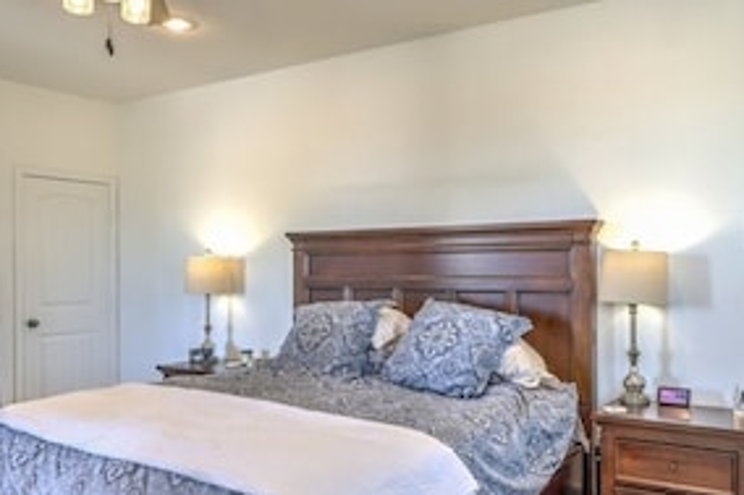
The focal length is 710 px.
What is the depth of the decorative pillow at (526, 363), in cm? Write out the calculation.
Opposite edges: (511, 344), (552, 385)
Physical size ~ 27.9 cm
Apparent size = sqrt((552 - 511)**2 + (385 - 344)**2) = 58 px
Distance = focal length * physical size / apparent size = 710 * 27.9 / 58 = 341.5 cm
